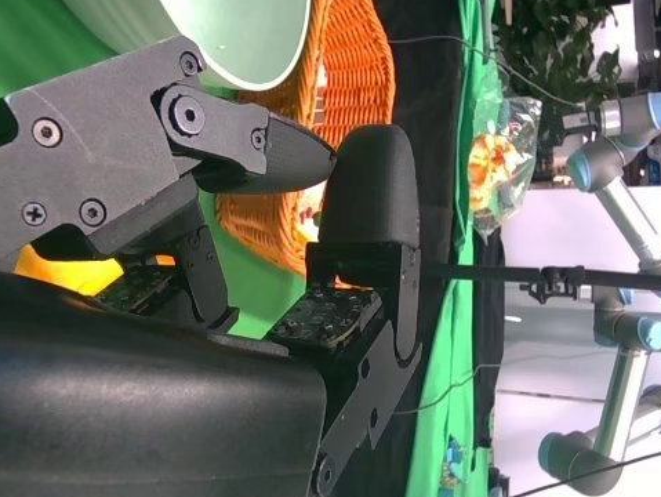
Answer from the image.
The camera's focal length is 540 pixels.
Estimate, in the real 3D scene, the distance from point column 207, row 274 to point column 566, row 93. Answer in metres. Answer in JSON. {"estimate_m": 4.32}
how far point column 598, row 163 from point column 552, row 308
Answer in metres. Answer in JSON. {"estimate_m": 0.42}
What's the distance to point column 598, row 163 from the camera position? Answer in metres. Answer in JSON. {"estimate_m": 1.41}
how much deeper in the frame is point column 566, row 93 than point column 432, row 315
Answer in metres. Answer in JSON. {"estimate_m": 3.05}
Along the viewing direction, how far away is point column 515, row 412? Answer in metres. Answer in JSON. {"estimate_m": 1.75}
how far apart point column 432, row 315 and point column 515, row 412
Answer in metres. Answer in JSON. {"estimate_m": 1.07}
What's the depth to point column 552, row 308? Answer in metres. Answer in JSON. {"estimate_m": 1.53}
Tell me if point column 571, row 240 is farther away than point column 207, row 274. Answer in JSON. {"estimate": true}
